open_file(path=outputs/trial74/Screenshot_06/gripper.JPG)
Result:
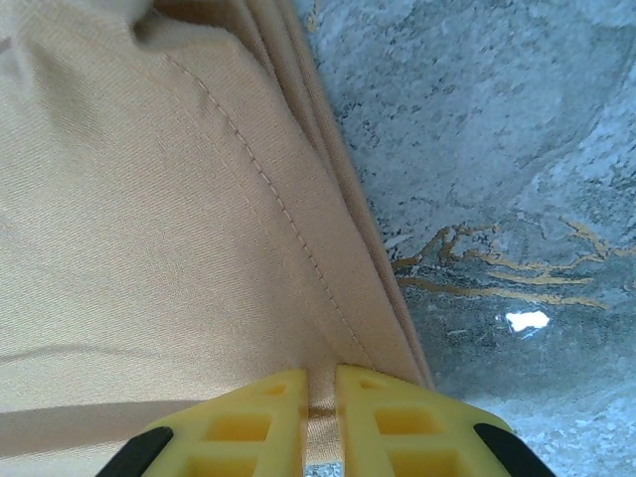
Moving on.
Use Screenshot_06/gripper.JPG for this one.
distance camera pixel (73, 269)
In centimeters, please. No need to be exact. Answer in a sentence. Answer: The depth is 9 centimeters.
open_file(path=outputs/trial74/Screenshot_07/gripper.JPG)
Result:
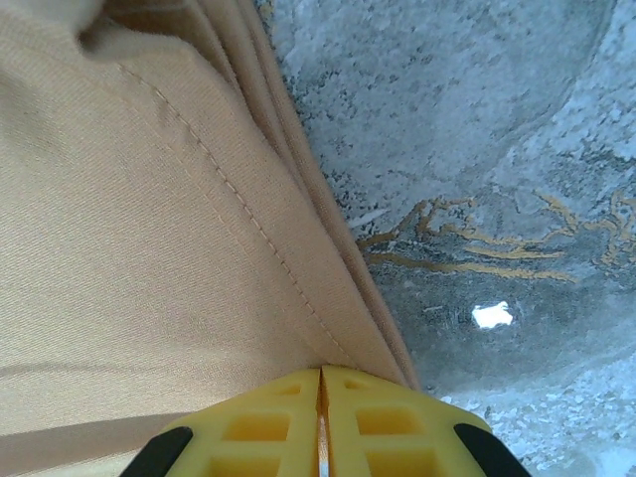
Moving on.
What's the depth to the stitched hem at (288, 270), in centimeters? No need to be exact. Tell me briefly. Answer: Roughly 8 centimeters.
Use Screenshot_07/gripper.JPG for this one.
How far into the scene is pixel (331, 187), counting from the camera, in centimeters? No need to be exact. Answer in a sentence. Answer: It's about 8 centimeters away.
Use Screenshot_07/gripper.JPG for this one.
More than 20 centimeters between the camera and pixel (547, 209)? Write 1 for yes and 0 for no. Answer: 0
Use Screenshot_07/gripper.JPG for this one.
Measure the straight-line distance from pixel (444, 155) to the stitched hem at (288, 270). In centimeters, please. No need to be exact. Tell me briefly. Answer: Roughly 4 centimeters in a straight line.
